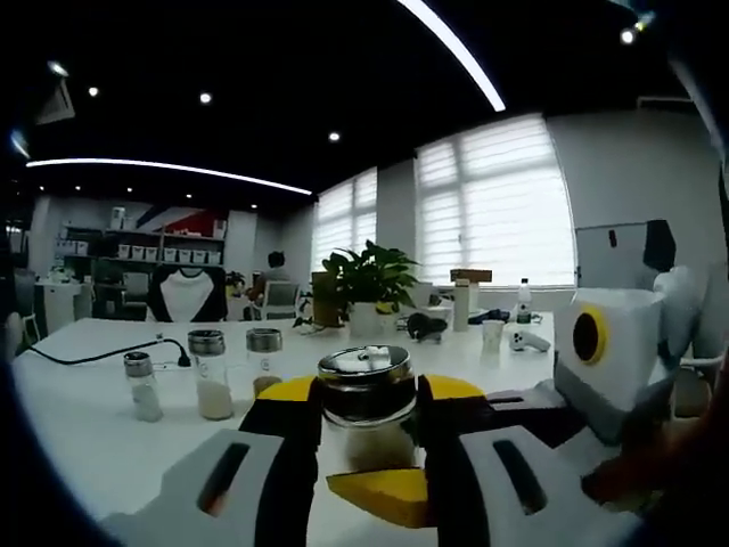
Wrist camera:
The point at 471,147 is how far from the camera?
~2.23 m.

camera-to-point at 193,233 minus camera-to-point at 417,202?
~1.17 m.

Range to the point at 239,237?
~4.60 m.

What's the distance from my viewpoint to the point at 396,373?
~0.09 m.

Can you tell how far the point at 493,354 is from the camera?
~0.58 m.

